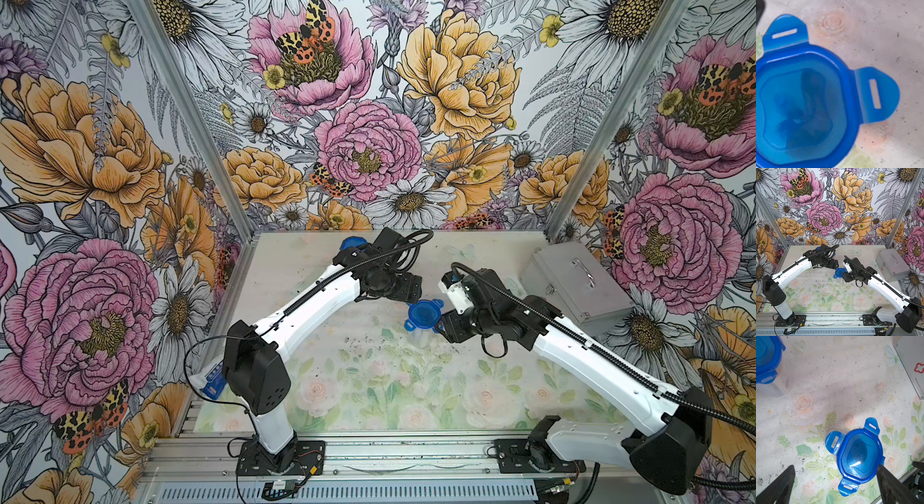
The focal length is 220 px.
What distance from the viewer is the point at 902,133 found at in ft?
0.917

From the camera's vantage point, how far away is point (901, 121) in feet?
0.928

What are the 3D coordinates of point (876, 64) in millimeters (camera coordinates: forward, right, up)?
(301, 43, 21)

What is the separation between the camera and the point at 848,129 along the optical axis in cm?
13.3

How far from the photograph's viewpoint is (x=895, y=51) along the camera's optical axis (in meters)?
0.306

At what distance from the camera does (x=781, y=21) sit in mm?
150

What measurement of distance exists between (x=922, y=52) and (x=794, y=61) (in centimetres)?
20.9

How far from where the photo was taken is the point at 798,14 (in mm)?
317

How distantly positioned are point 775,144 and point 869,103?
6.4cm

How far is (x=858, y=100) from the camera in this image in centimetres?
13.8

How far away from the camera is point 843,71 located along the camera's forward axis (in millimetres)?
140

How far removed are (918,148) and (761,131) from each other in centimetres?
20.6

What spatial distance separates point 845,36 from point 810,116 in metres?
0.192

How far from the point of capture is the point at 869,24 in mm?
316

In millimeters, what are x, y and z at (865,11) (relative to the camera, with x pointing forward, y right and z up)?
(320, 29, 89)

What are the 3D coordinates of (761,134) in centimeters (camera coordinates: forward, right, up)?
(13.3, -5.2, -3.1)
